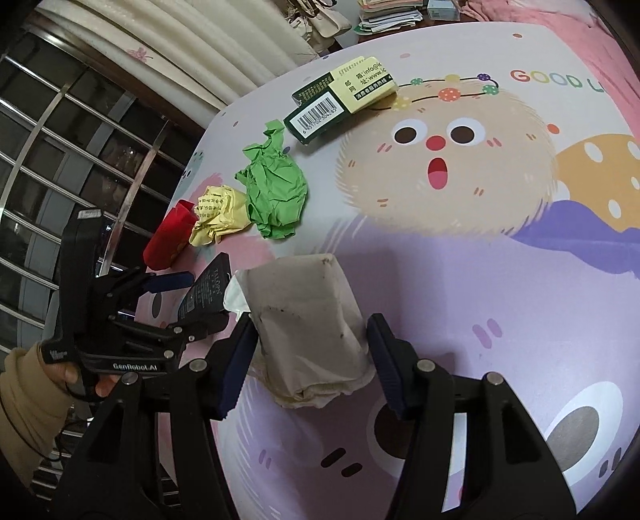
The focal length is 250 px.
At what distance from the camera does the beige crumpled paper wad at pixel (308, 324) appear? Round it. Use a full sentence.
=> The depth of the beige crumpled paper wad at pixel (308, 324) is 9 cm.
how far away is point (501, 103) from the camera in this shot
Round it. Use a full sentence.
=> The distance from the camera to point (501, 103) comes out to 13 cm.
